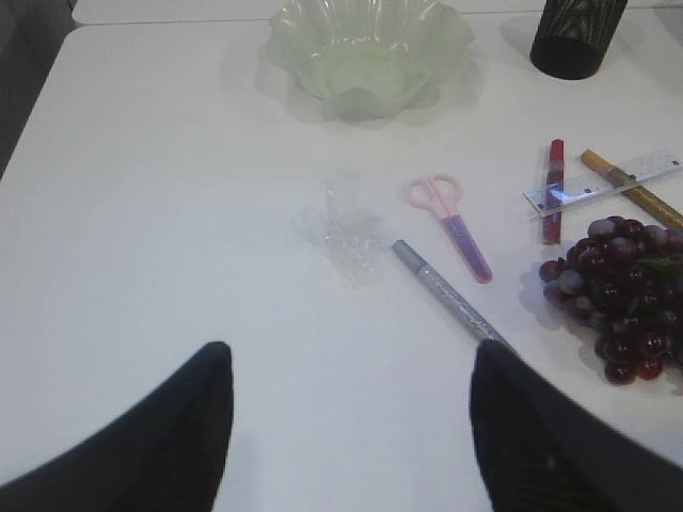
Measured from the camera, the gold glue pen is 18.7 inches away.
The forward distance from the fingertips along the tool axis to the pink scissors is 14.3 inches.
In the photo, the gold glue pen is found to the right of the gripper.
